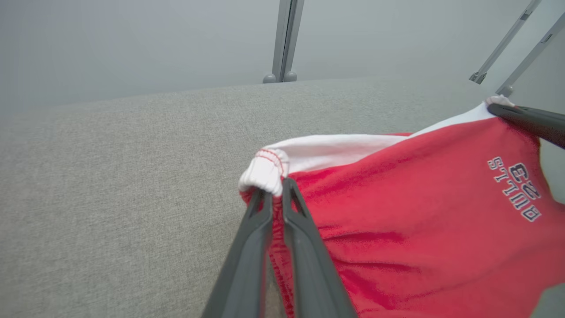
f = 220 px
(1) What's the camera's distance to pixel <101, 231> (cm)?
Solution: Approx. 15.4 cm.
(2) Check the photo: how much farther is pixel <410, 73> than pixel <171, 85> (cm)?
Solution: Approx. 30.5 cm.
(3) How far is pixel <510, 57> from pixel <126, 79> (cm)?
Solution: Approx. 143.1 cm.
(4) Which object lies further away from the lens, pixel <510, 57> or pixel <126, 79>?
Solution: Pixel <510, 57>.
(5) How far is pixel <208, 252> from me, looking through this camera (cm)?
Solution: Approx. 15.3 cm.
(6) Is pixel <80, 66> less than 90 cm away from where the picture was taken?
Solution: Yes.
